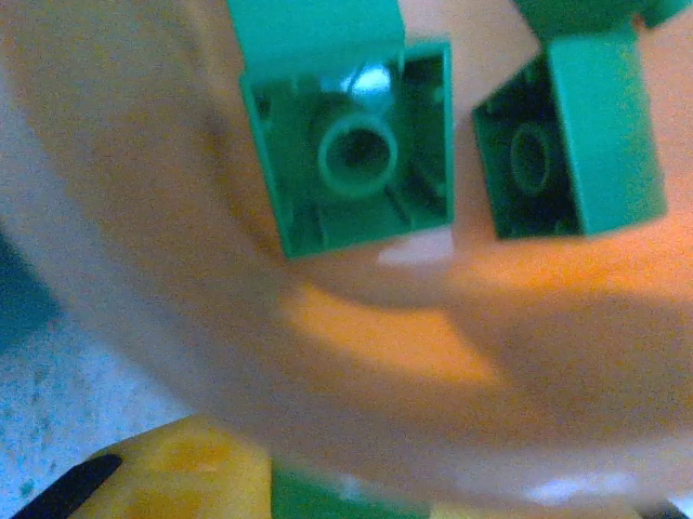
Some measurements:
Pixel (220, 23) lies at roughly 3 inches from the camera.
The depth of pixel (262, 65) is 3 inches.
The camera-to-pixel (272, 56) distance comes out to 3 inches.
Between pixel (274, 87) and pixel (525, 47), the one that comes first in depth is pixel (274, 87).
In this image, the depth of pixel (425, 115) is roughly 3 inches.
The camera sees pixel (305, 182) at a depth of 3 inches.
